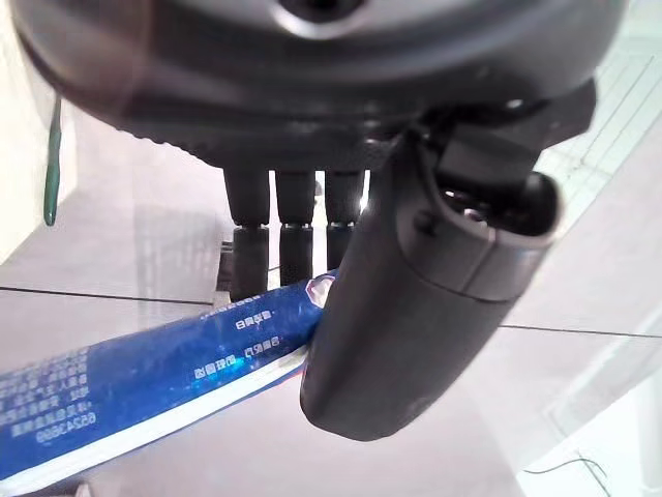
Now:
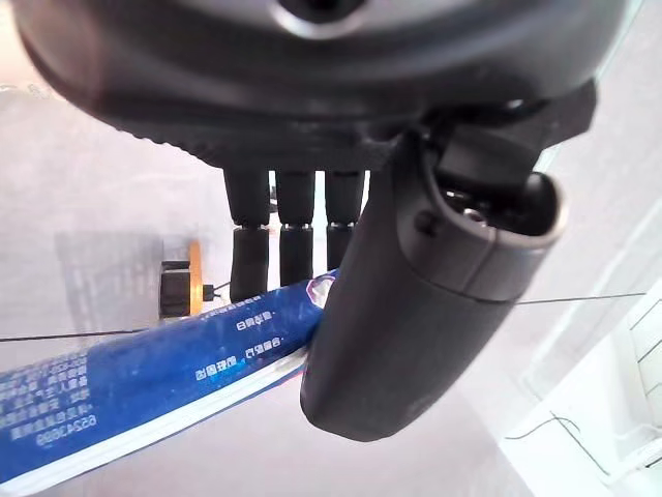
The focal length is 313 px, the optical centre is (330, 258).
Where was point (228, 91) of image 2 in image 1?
on the gripper
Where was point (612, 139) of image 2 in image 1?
hidden
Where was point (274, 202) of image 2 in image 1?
on the gripper
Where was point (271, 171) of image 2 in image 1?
on the gripper
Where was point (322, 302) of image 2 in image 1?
on the gripper
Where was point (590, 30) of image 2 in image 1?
on the gripper
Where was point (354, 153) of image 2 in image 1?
on the gripper
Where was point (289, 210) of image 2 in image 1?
on the gripper
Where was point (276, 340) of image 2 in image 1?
on the gripper
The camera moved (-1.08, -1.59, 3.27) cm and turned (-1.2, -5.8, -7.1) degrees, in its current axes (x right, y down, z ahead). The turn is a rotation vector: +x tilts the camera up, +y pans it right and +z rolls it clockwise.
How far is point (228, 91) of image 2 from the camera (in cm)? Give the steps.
Match in image 1: it moves with the camera, so can't triangulate
Depth ≈ 4.5 cm
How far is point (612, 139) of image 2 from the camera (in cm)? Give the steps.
Match in image 1: hidden, so can't triangulate
Depth ≈ 31.3 cm
